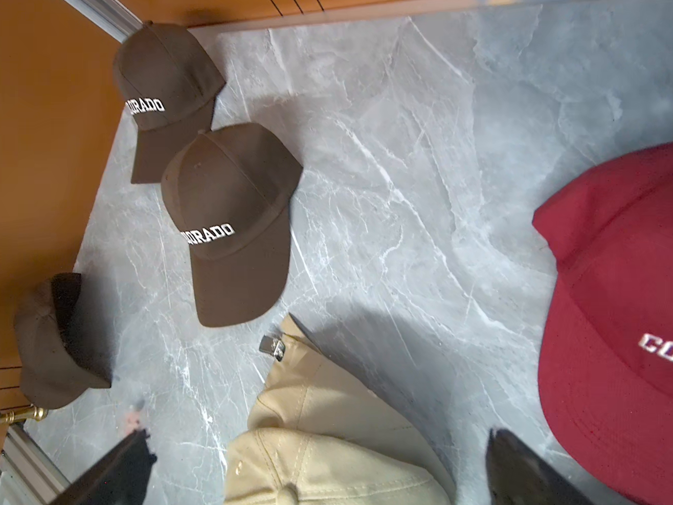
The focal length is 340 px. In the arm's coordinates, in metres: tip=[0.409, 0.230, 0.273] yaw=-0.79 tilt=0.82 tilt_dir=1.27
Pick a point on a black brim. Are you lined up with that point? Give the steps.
Black brim: pixel (238, 283)
Going straight down, the gripper lands at: (445, 377)
Error right in the picture ≈ -0.222 m
Error up in the picture ≈ 0.092 m
Picture right, in the arm's axes = (cos(yaw), sin(yaw)) = (cos(-0.79), sin(-0.79)) = (0.704, -0.710)
Picture up, in the arm's axes = (-sin(yaw), cos(yaw)) = (0.710, 0.704)
Move = error right × picture right + error up × picture up = -0.222 × (0.704, -0.710) + 0.092 × (0.710, 0.704) = (-0.091, 0.222) m
Goal = tip + move = (0.409, 0.230) + (-0.091, 0.222) = (0.318, 0.452) m
Length of the move = √((-0.091)² + 0.222²) = 0.240 m
Lined up (within 0.02 m)? 0.240 ≥ 0.02, so no
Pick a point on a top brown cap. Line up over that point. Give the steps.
Top brown cap: pixel (231, 177)
Going straight down, the gripper lands at: (445, 377)
Error right in the picture ≈ -0.188 m
Error up in the picture ≈ 0.187 m
Picture right, in the arm's axes = (cos(yaw), sin(yaw)) = (cos(-0.79), sin(-0.79)) = (0.704, -0.710)
Picture up, in the arm's axes = (-sin(yaw), cos(yaw)) = (0.710, 0.704)
Move = error right × picture right + error up × picture up = -0.188 × (0.704, -0.710) + 0.187 × (0.710, 0.704) = (0.000, 0.265) m
Goal = tip + move = (0.409, 0.230) + (0.000, 0.265) = (0.409, 0.495) m
Length of the move = √(0.000² + 0.265²) = 0.265 m
Lined up before moving (within 0.02 m)? 0.265 ≥ 0.02, so no
